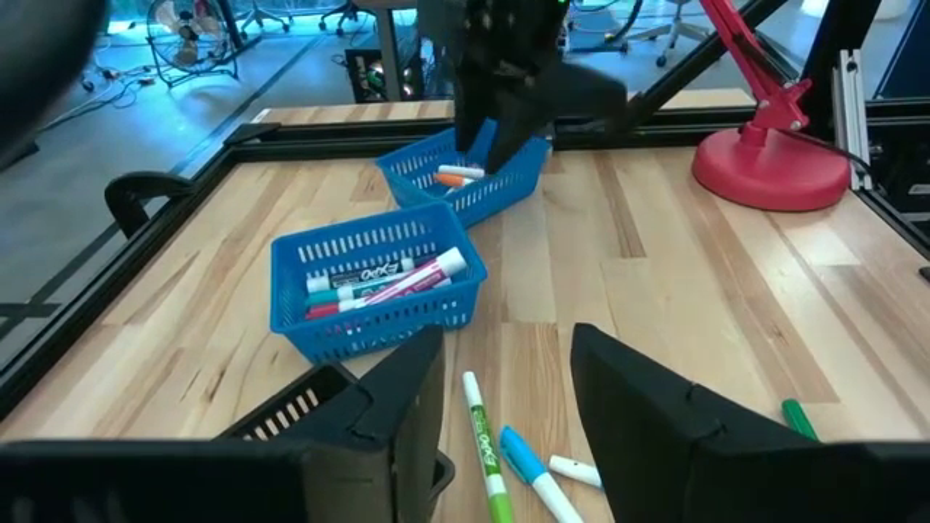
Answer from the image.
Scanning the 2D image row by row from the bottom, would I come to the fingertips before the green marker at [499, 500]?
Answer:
No.
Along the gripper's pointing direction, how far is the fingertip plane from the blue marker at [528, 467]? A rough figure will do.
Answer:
Still 5 in.
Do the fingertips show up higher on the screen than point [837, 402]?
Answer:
Yes.
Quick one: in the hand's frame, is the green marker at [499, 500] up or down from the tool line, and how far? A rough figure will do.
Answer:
The gripper should go 6 in down.
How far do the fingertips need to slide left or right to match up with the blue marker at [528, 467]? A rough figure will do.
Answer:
Maybe 1 in to the right.
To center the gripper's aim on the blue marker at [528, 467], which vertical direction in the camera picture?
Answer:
That's a move down.
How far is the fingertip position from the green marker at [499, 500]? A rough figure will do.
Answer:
Roughly 7 in.
